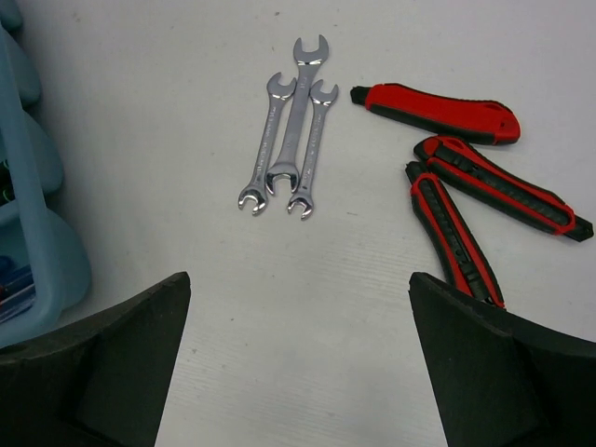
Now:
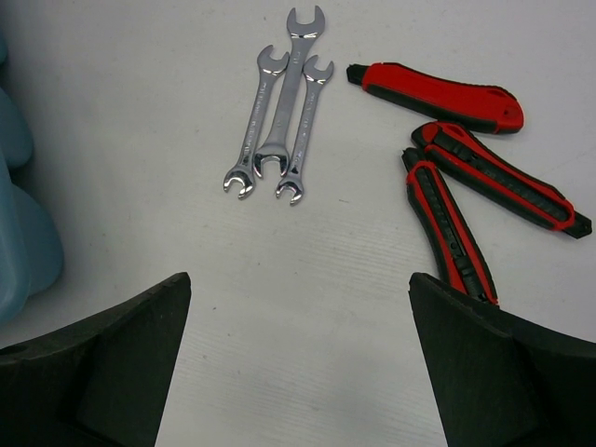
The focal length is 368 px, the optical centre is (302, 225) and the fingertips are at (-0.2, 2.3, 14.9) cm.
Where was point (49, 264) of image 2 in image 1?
[79, 281]
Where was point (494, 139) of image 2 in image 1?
[493, 150]
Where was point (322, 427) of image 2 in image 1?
[339, 433]
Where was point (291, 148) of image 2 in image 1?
[300, 166]
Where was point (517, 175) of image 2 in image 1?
[517, 183]
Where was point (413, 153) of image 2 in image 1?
[415, 166]
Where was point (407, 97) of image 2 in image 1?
[408, 114]
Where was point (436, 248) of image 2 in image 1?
[442, 255]
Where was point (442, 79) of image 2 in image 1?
[441, 96]
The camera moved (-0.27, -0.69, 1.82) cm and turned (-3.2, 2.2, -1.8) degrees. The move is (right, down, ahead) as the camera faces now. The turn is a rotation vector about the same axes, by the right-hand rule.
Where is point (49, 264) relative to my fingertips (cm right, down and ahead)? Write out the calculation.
Match in image 1: (79, 281)
Lens distortion: small, but the shift is too small to rely on once the turn is undone
Depth: about 30.9 cm
Right of the camera: about -21.6 cm
Down from the camera: about 3.2 cm
From the fingertips = (right, down, depth) - fingertips = (-21.6, 3.2, 30.9) - (-0.2, 2.3, 14.9) = (-21.4, 0.9, 16.0) cm
Would the fingertips close on that exact spot? no
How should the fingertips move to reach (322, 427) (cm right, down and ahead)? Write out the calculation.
Match in image 1: (339, 433)
Lens distortion: small
Corrected for the turn = (339, 433) rotated by (3.2, -2.2, 1.8) degrees = (318, 407)
Shift in y = 407 - 427 = -20 px
Pixels from centre = 407 - 225 = 182 px
Depth = (focal length * move down - pixels from centre * move ahead) / shift = (368 * (-0.69) - 182 * 1.82) / (-20) = (-253.92 - 331.24) / (-20) = -585.16 / (-20) = 29.3 cm
Right of the camera: about 1.6 cm
Down from the camera: about 16.3 cm
From the fingertips = (right, down, depth) - fingertips = (1.6, 16.3, 29.3) - (-0.2, 2.3, 14.9) = (1.8, 14.0, 14.4) cm
Would the fingertips close on that exact spot? no
